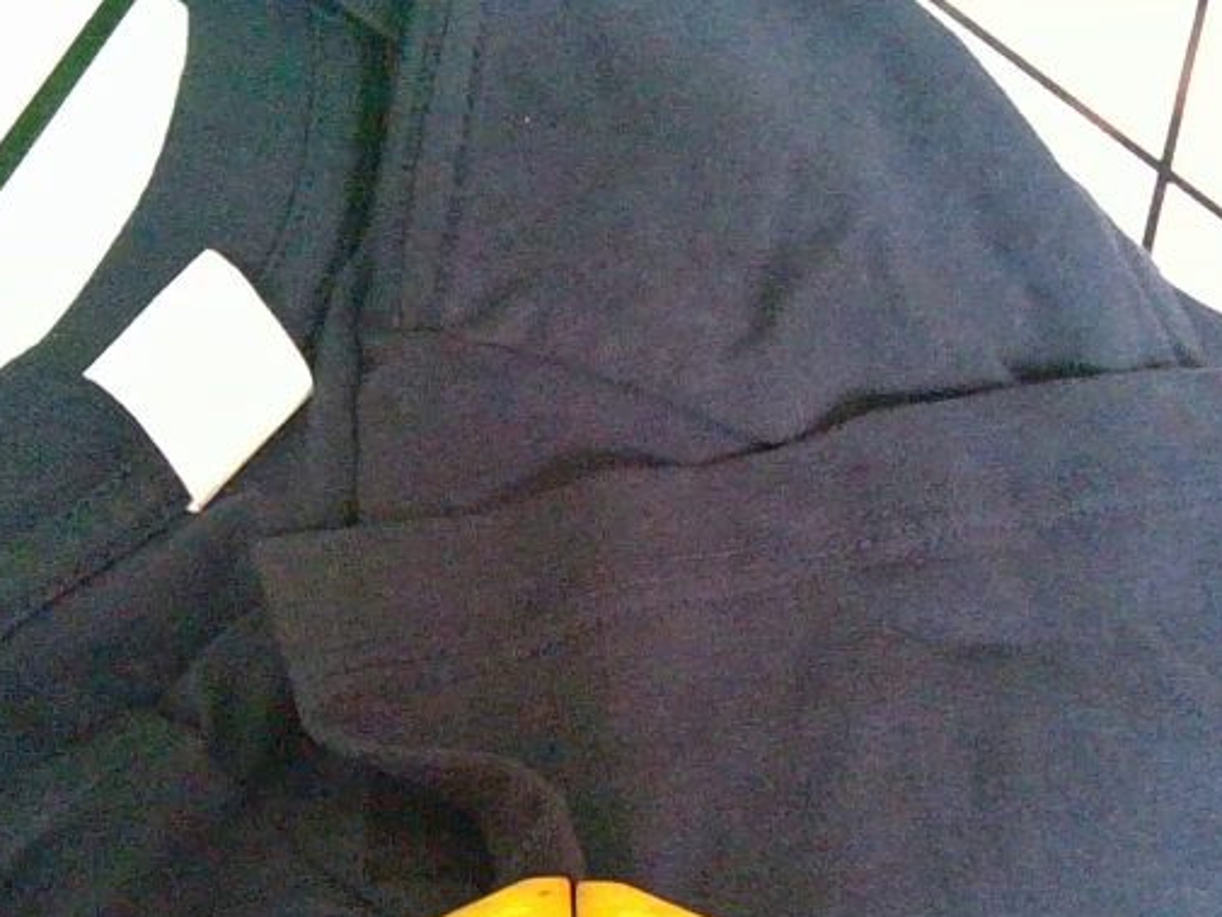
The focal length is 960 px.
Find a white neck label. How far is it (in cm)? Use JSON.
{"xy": [202, 381], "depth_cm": 13.8}
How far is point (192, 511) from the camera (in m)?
0.134
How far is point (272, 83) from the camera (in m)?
0.151
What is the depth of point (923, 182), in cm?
18.5
